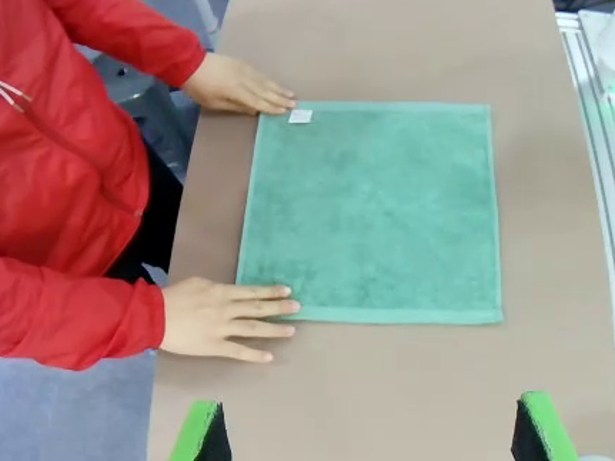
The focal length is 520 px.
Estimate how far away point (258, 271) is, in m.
0.676
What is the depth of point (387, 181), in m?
0.713
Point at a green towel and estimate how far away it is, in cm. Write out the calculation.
Position in the image: (373, 214)
Edges: (245, 211), (496, 214)
Size in the image = √((496 - 245)² + (214 - 211)²) = 251 px
Real size ≈ 34.7 cm
Depth = focal length × real size / size in the image = 520 × 34.7 / 251 = 71.9 cm
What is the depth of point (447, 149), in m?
0.728
